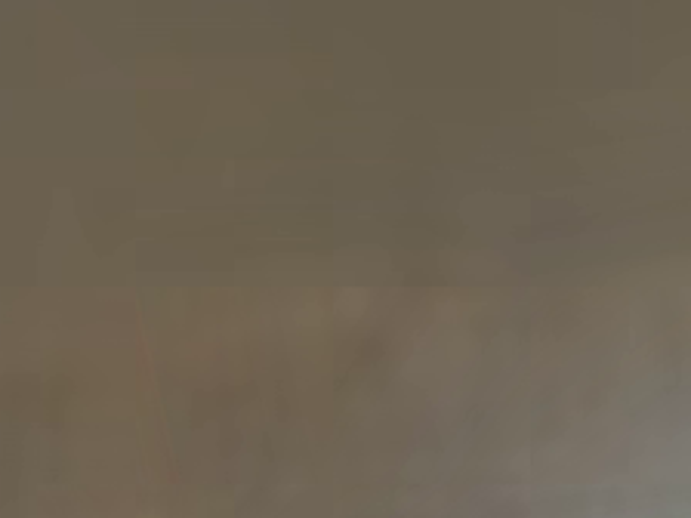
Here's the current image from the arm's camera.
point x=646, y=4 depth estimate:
466 mm
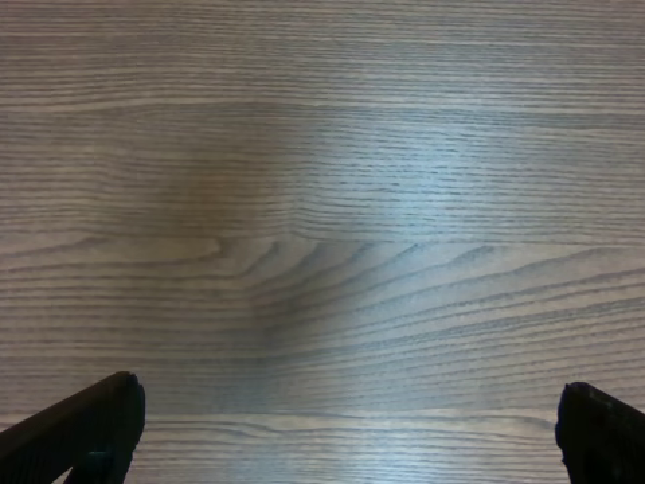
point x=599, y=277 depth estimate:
296 mm
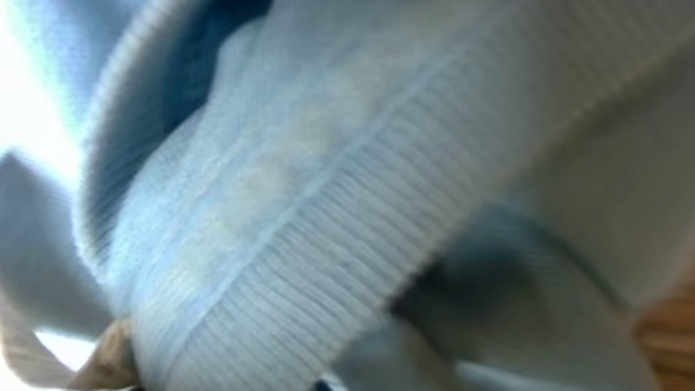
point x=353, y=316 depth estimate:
58 mm
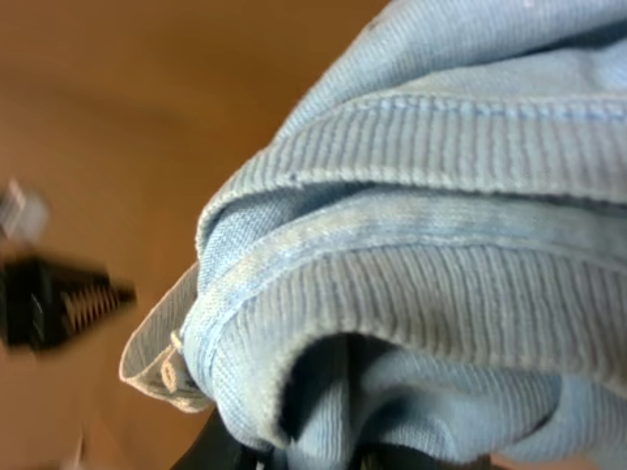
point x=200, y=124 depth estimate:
781 mm
